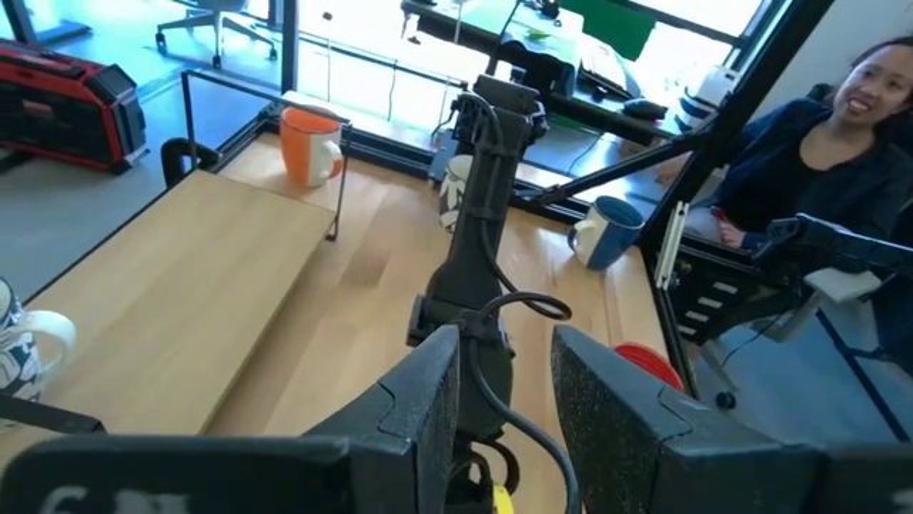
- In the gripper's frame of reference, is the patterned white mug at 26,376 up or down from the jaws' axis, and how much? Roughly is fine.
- Down: 129 mm
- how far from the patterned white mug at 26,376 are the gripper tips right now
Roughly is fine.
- Around 383 mm
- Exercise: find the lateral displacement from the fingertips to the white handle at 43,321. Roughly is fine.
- Left: 289 mm
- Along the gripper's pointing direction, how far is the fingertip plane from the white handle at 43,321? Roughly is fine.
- Around 175 mm
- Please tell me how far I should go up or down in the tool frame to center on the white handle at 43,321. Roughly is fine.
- Down: 86 mm
